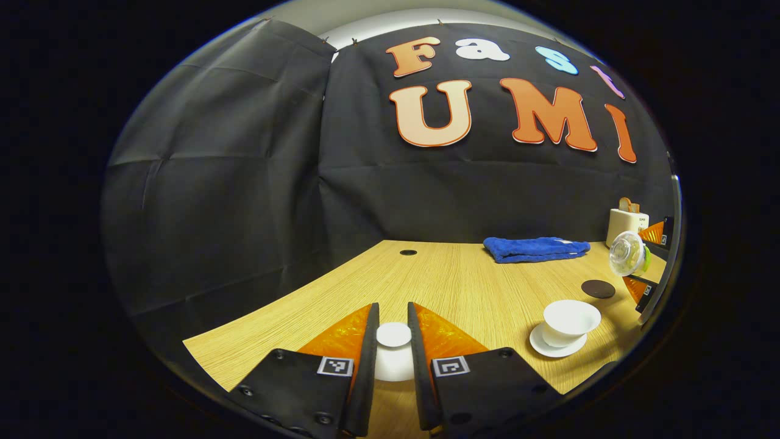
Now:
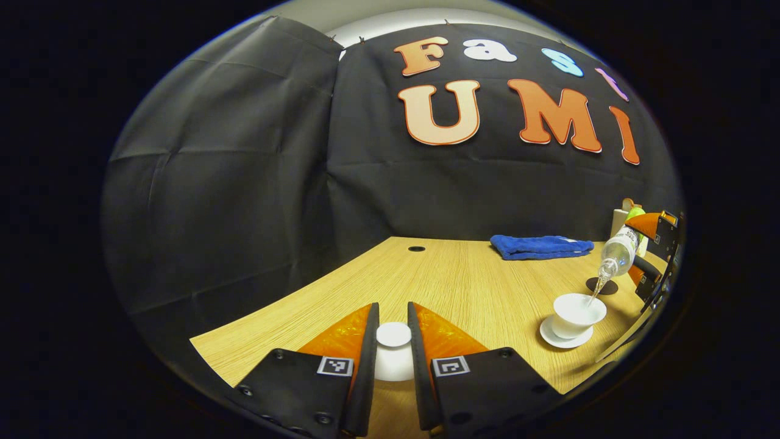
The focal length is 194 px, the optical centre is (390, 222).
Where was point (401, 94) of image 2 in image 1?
[392, 95]
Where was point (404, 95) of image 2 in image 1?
[395, 96]
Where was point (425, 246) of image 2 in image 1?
[417, 250]
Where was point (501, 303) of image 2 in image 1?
[491, 309]
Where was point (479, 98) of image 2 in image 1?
[471, 98]
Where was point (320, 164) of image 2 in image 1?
[311, 168]
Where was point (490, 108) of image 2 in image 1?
[482, 108]
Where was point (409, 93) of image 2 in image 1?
[400, 95]
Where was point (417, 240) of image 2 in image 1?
[409, 243]
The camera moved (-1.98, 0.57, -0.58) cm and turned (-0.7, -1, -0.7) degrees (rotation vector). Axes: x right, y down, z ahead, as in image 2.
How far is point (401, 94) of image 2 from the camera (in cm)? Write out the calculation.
In image 1: (392, 95)
Lens distortion: too large to triangulate
Estimated depth ≈ 65.9 cm
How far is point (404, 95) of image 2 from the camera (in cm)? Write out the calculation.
In image 1: (395, 96)
Lens distortion: too large to triangulate
Estimated depth ≈ 65.5 cm
